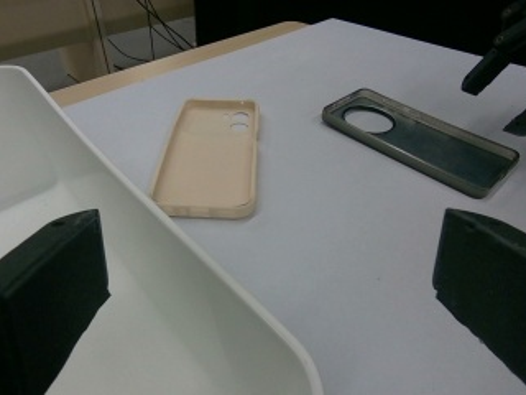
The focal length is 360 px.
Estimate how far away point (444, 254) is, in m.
0.087
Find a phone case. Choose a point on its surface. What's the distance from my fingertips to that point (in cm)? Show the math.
Where the fingertips would meet: at (271, 221), depth ≈ 11.4 cm
Phone case: at (204, 185), depth ≈ 29.5 cm
Ahead = object depth - fingertip depth = 29.5 - 11.4 = 18.1 cm
Right of the fingertips ≈ -4.0 cm
Down from the fingertips ≈ -1.8 cm
Straight-line distance = √(ahead² + right² + down²) = √(18.1² + (-4.0)² + (-1.8)²) = 18.6 cm
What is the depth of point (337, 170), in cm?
31.4
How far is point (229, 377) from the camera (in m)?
0.156
